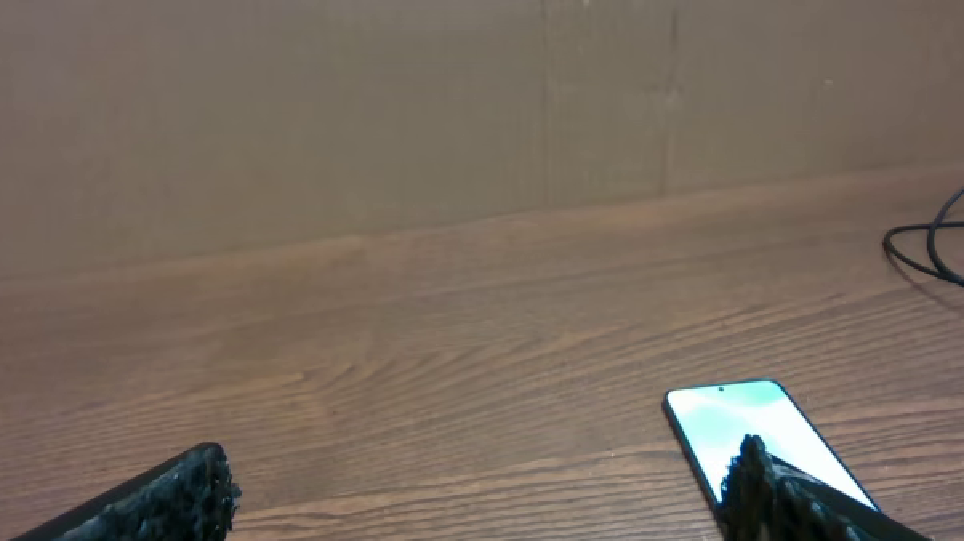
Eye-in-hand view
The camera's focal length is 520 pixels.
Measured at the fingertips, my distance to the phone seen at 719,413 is 264 millimeters.
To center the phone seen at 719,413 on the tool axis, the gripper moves 141 millimeters to the right and 134 millimeters down.
